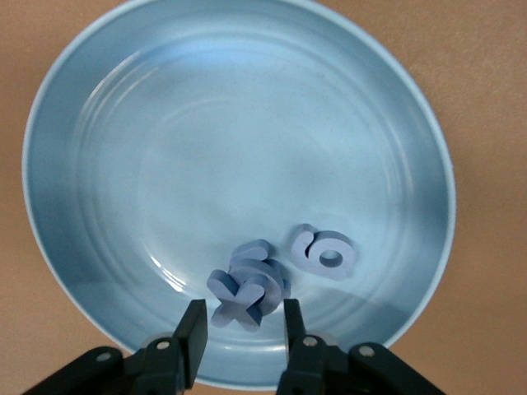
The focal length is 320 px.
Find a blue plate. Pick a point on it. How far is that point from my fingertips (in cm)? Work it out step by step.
Where the fingertips would meet: pixel (244, 314), depth ≈ 16.4 cm
Blue plate: pixel (198, 127), depth ≈ 15.3 cm
Forward = object depth − fingertip depth = 15.3 − 16.4 = -1.1 cm
Right of the fingertips ≈ -2.1 cm
Down from the fingertips ≈ -9.4 cm
Total distance = √(forward² + right² + down²) = √((-1.1)² + (-2.1)² + (-9.4)²) = 9.7 cm
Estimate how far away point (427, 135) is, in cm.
12.2
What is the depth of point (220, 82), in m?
0.143
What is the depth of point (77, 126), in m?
0.152
